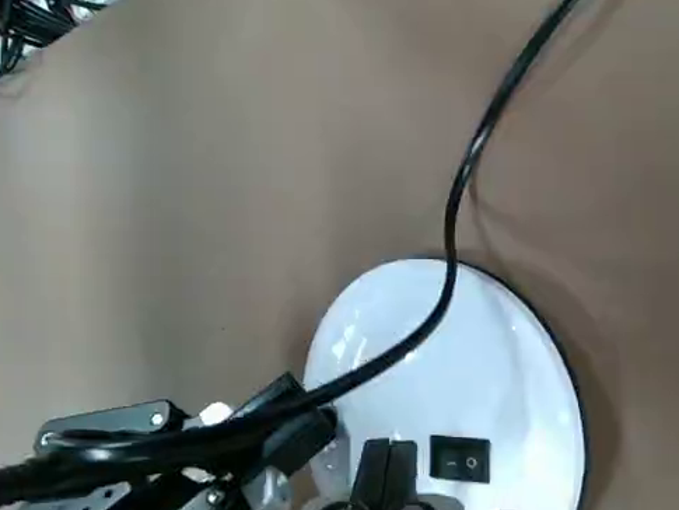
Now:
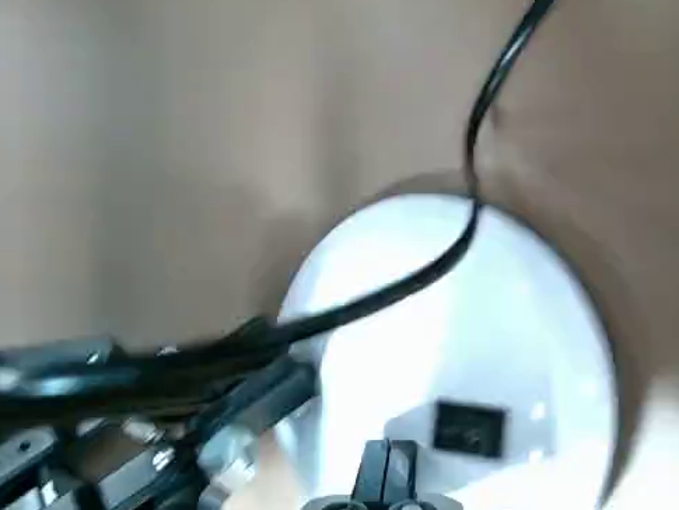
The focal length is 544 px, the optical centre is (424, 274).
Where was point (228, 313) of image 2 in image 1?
[261, 364]
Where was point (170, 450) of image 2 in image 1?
[221, 492]
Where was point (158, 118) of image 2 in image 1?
[191, 197]
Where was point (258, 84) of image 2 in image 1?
[273, 166]
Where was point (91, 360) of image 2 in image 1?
[155, 423]
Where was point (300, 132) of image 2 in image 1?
[311, 207]
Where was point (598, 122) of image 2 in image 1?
[556, 193]
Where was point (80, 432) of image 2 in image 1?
[149, 479]
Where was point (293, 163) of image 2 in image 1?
[307, 233]
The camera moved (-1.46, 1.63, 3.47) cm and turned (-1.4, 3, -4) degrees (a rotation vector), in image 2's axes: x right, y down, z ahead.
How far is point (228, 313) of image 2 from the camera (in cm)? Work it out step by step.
Match in image 1: (261, 364)
Lens distortion: small
With the camera's turn undone = (261, 364) rotated by (1.4, -3, 4) degrees = (225, 339)
Parallax in y = 339 − 313 = 26 px
Pixels from centre = 339 − 274 = 65 px
Depth = (focal length × move down − pixels from centre × move ahead) ÷ parallax = (544 × 1.63 − 65 × 3.47) ÷ 26 = (886.72 − 225.55) ÷ 26 = 661.17 ÷ 26 = 25.4 cm
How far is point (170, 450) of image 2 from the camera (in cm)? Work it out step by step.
Match in image 1: (221, 492)
Lens distortion: small
With the camera's turn undone = (221, 492) rotated by (1.4, -3, 4) degrees = (175, 465)
Parallax in y = 465 − 450 = 15 px
Pixels from centre = 465 − 274 = 191 px
Depth = (focal length × move down − pixels from centre × move ahead) ÷ parallax = (544 × 1.63 − 191 × 3.47) ÷ 15 = (886.72 − 662.77) ÷ 15 = 223.95 ÷ 15 = 14.9 cm
